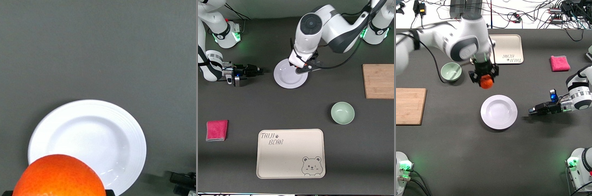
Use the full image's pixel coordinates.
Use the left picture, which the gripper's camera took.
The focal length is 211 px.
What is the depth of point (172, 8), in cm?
34.2
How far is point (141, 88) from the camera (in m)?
0.39
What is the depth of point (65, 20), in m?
0.34
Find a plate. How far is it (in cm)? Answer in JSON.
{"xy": [87, 143], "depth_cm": 40.2}
